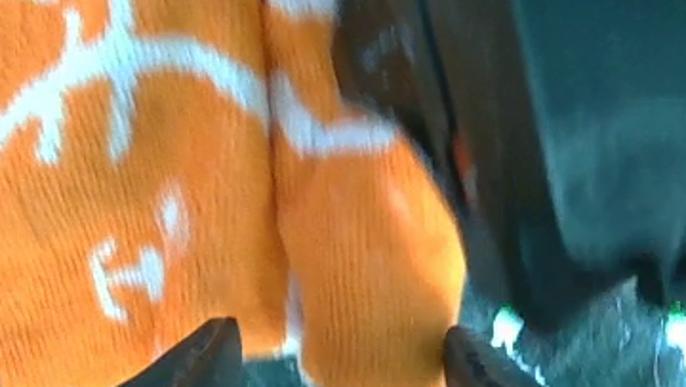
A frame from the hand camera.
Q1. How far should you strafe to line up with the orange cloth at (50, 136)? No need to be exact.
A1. That's 0.06 metres left.

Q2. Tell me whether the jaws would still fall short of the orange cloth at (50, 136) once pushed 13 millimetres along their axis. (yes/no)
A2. yes

